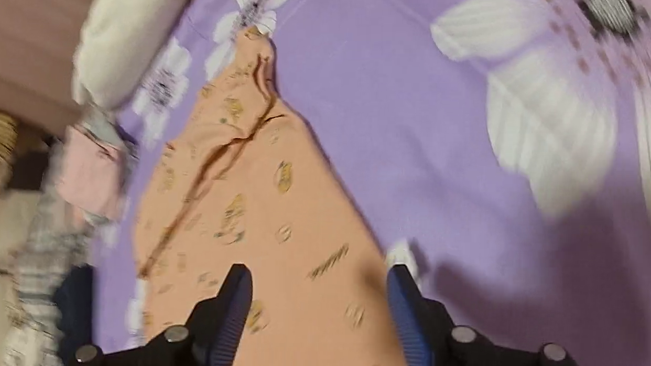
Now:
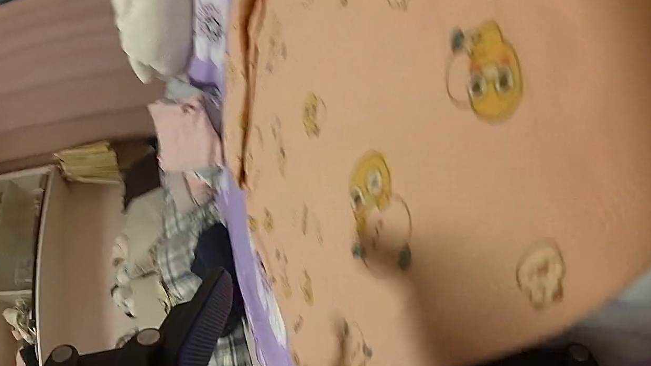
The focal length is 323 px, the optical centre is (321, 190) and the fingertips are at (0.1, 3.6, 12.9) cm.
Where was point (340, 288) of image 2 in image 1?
out of view
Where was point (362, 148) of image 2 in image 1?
out of view
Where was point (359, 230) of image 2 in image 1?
out of view
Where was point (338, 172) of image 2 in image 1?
out of view
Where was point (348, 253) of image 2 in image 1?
out of view
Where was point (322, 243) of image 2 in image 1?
out of view
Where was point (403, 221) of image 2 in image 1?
out of view
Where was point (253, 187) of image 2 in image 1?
[158, 291]
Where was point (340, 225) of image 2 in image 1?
out of view
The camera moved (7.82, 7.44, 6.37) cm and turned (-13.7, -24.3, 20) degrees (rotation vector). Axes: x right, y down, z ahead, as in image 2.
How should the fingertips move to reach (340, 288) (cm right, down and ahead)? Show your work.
Match in image 1: out of view, so can't triangulate
Depth: about 16.7 cm
Right of the camera = (x - centre x) * depth / focal length = (340 - 321) * 16.7 / 323 = 1.0 cm
Down from the camera = (y - centre y) * depth / focal length = (288 - 190) * 16.7 / 323 = 5.1 cm
From the fingertips = (right, down, depth) - fingertips = (1.0, 5.1, 16.7) - (0.1, 3.6, 12.9) = (0.9, 1.5, 3.8) cm
Between the fingers? no
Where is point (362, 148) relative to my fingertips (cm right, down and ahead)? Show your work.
Match in image 1: out of view, so can't triangulate
Depth: about 12.8 cm
Right of the camera = (x - centre x) * depth / focal length = (362 - 321) * 12.8 / 323 = 1.6 cm
Down from the camera = (y - centre y) * depth / focal length = (148 - 190) * 12.8 / 323 = -1.7 cm
From the fingertips = (right, down, depth) - fingertips = (1.6, -1.7, 12.8) - (0.1, 3.6, 12.9) = (1.5, -5.3, -0.1) cm
Between the fingers? no
